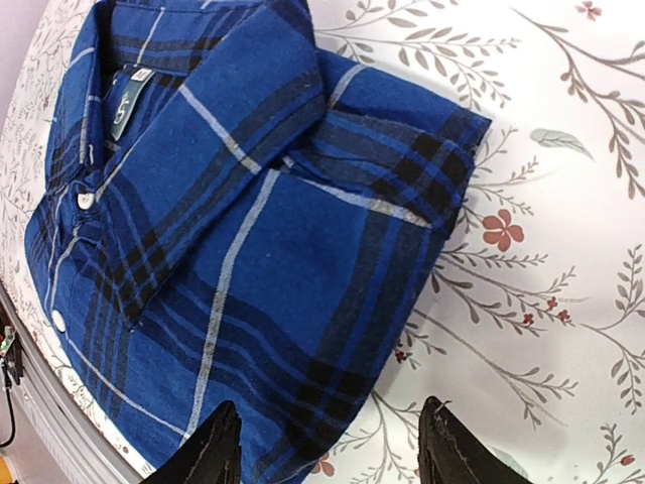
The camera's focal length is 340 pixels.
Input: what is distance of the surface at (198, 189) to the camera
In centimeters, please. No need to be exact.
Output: 11 cm.
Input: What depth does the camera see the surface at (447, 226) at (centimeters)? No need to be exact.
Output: 9 cm.
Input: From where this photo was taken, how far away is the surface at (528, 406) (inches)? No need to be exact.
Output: 4 in.
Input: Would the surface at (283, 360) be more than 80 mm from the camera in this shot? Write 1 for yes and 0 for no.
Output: 1
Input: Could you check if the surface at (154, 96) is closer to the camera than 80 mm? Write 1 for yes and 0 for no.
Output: 0
